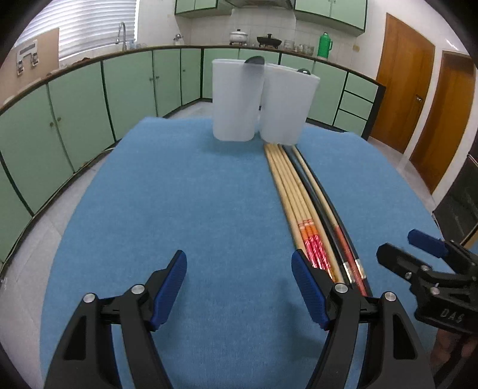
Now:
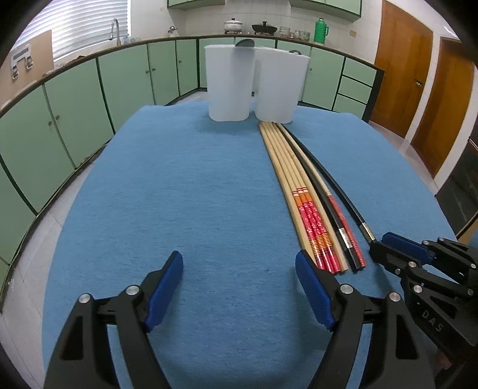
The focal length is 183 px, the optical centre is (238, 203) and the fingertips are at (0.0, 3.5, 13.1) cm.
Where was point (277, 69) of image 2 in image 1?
[286, 90]
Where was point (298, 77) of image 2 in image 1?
[306, 99]
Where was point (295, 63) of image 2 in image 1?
[304, 84]
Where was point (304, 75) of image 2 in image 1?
[312, 96]
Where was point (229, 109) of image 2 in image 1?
[234, 128]
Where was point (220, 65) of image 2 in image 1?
[229, 82]
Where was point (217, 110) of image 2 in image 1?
[222, 128]
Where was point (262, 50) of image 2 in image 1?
[272, 68]
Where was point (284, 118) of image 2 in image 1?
[290, 140]
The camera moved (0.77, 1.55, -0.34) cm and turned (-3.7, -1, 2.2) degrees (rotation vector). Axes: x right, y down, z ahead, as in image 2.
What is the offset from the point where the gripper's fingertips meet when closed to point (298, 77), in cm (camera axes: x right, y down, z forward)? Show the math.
Same point in image 1: (306, 99)
Lens distortion: too large to triangulate
Estimated depth: about 20.8 cm
Right of the camera: about 8.5 cm
Down from the camera: about -18.1 cm
From the fingertips = (right, down, depth) - fingertips = (8.5, -18.1, 20.8) - (0.0, 3.5, 13.1) = (8.5, -21.6, 7.7) cm
Between the fingers? no
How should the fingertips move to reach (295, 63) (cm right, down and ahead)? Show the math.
Same point in image 1: (304, 84)
Lens distortion: too large to triangulate
Estimated depth: about 18.7 cm
Right of the camera: about 7.7 cm
Down from the camera: about -19.1 cm
From the fingertips = (right, down, depth) - fingertips = (7.7, -19.1, 18.7) - (0.0, 3.5, 13.1) = (7.7, -22.6, 5.6) cm
Between the fingers? no
